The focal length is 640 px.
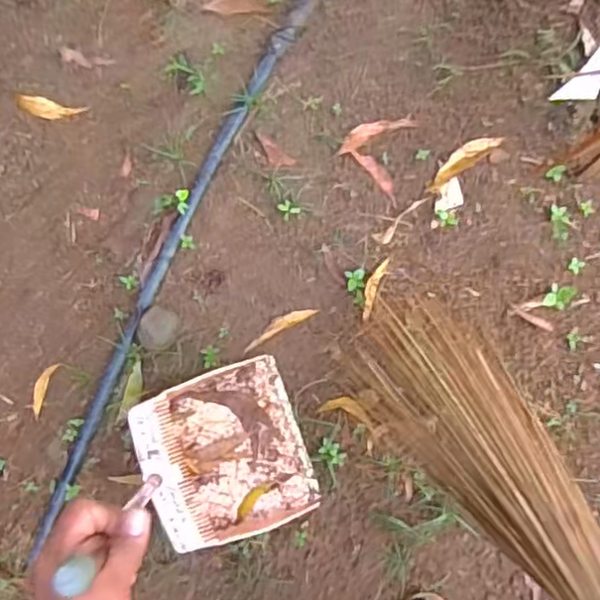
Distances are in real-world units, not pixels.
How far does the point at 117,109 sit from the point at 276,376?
559mm

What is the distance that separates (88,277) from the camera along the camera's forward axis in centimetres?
113.0

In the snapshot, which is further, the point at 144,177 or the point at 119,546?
the point at 144,177

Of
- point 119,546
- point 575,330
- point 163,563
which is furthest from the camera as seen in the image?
point 575,330

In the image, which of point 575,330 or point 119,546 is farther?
point 575,330

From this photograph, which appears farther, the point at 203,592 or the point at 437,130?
the point at 437,130

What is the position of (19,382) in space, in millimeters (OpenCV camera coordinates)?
(-518, 152, 1116)

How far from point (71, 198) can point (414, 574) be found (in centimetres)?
87.5

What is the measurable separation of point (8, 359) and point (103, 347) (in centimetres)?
20.8

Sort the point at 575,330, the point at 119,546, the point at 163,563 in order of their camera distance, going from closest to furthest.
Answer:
the point at 119,546, the point at 163,563, the point at 575,330

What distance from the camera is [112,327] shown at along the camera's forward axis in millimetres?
1070

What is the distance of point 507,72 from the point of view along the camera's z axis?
113.7 cm

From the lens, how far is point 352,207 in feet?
3.681

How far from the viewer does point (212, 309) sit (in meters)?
1.090

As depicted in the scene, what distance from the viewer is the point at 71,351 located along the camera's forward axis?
1.121 meters

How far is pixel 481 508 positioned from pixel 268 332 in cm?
54.6

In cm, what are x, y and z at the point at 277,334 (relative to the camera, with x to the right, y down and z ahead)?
(-4.3, 6.3, 108.8)

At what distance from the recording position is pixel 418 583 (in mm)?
1002

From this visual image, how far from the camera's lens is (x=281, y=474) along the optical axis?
41.00 inches

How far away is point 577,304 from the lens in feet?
3.618

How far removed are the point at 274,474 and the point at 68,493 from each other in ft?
1.147

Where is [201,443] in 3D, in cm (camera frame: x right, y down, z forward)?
(-16.5, 24.1, 103.1)

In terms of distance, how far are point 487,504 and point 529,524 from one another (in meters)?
0.047
